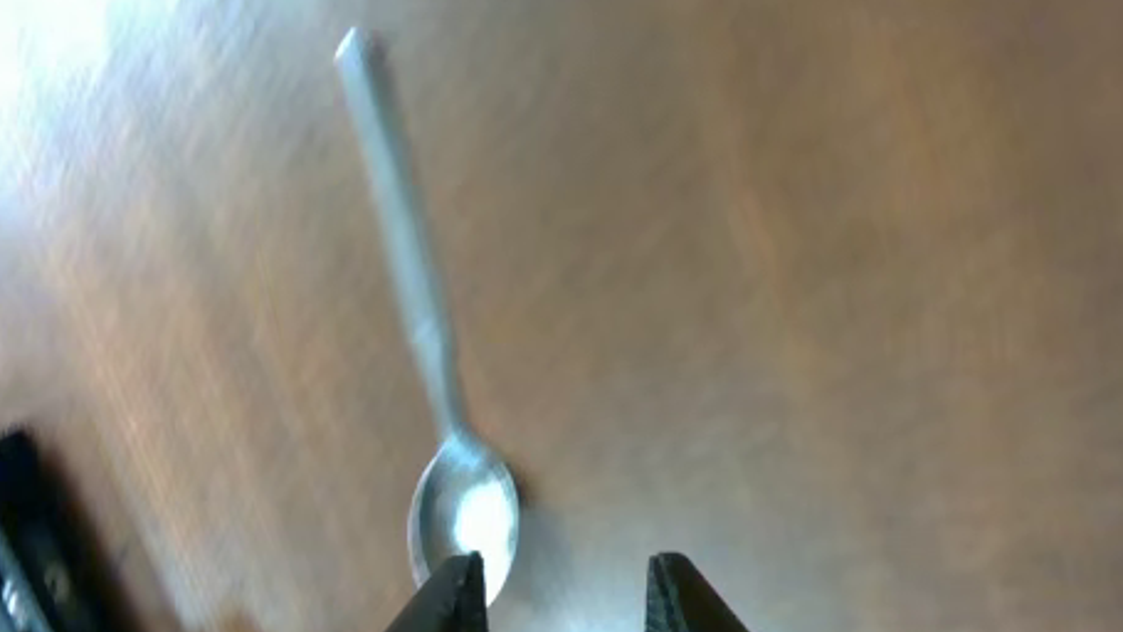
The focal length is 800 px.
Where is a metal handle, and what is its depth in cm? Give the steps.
Pixel: (359, 58)
Endpoints: (352, 31), (456, 430)
Size in pixels = sqrt((456 - 352)**2 + (430 - 31)**2) = 412 px
Actual size ~ 9.8 cm
Depth = focal length * actual size / size in pixels = 800 * 9.8 / 412 = 19.0 cm
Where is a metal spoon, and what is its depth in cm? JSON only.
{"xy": [462, 519], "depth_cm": 20.7}
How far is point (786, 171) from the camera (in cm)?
16.7
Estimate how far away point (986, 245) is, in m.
0.161
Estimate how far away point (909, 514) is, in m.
0.178
